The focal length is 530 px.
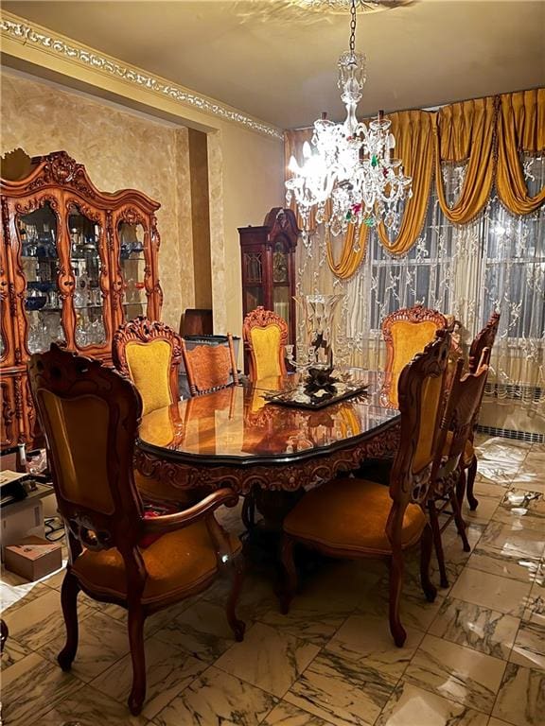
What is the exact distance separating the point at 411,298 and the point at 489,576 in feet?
9.24

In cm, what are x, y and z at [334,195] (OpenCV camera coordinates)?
(41, -112, 355)

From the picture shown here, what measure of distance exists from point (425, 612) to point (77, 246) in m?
3.16

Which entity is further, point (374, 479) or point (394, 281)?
point (394, 281)

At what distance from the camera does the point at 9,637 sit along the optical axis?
6.73 feet

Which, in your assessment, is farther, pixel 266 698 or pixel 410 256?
pixel 410 256

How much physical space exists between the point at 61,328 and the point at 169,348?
3.58 ft

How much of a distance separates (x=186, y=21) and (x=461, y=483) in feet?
9.72

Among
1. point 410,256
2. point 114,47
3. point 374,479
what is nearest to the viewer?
point 374,479

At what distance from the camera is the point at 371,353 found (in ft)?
16.6

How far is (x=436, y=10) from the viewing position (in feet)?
9.45

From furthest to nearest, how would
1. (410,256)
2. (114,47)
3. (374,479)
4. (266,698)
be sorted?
(410,256), (114,47), (374,479), (266,698)

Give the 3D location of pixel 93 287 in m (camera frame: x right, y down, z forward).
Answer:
(-1.31, -0.55, 3.88)

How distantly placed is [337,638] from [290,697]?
1.11 feet

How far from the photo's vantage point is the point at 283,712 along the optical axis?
66.5 inches

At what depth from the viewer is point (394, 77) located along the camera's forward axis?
385cm

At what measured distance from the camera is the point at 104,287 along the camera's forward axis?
389 centimetres

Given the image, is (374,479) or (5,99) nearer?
(374,479)

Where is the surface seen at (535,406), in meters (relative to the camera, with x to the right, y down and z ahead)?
(2.17, 0.36, 4.42)

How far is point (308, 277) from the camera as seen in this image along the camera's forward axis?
526cm

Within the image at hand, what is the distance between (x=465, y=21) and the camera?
299 centimetres

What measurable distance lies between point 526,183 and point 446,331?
9.72 feet

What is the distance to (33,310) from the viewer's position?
3553 mm
